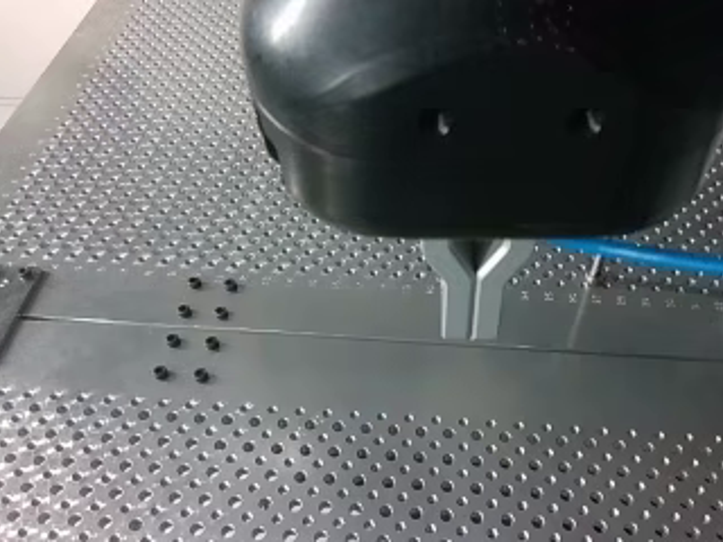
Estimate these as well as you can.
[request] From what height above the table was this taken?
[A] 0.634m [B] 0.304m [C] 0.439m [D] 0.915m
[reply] [C] 0.439m
